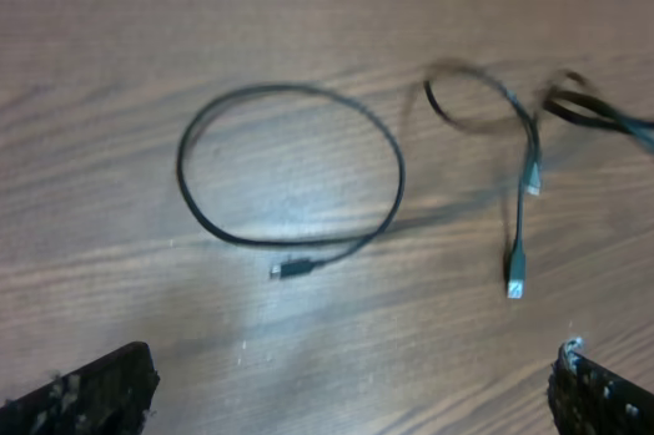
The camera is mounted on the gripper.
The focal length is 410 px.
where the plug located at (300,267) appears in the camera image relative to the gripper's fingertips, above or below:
above
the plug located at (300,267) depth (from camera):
12.1 inches
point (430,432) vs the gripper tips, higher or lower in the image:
lower
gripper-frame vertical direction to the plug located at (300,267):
down
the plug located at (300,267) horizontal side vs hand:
left
